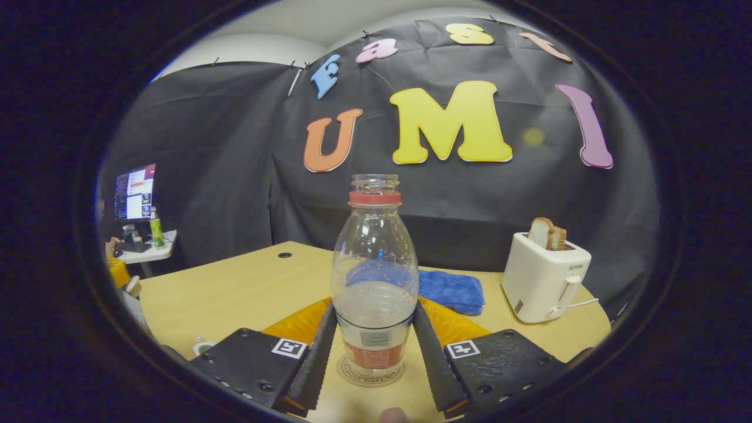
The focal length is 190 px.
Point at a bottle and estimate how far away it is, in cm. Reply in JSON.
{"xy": [374, 262], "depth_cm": 9.9}
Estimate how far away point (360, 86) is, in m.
0.675
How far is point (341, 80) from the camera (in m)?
0.748
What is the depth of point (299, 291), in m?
0.417
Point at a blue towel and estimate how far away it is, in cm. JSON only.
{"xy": [450, 289], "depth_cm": 38.9}
